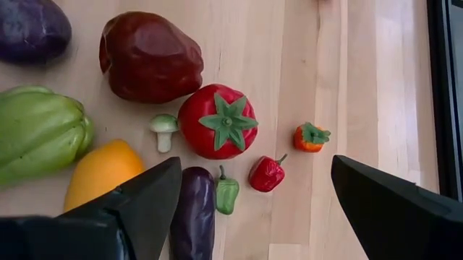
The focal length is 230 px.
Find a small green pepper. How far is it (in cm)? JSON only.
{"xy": [226, 195], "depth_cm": 21.7}
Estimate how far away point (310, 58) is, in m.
0.296
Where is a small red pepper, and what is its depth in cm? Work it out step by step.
Position in the image: (267, 173)
Edges: (249, 173), (284, 173)
Apparent size = 284 - 249 = 35 px
True size ≈ 3.6 cm
Depth = focal length × true size / apparent size = 230 × 3.6 / 35 = 23.7 cm
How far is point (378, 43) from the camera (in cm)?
33.0
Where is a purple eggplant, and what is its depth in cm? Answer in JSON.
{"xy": [192, 214], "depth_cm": 18.9}
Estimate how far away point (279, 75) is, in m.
0.280
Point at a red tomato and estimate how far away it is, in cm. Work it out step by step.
Position in the image: (218, 120)
Edges: (194, 94), (243, 151)
Apparent size = √((243 - 194)² + (151 - 94)²) = 75 px
True size ≈ 6.3 cm
Depth = focal length × true size / apparent size = 230 × 6.3 / 75 = 19.3 cm
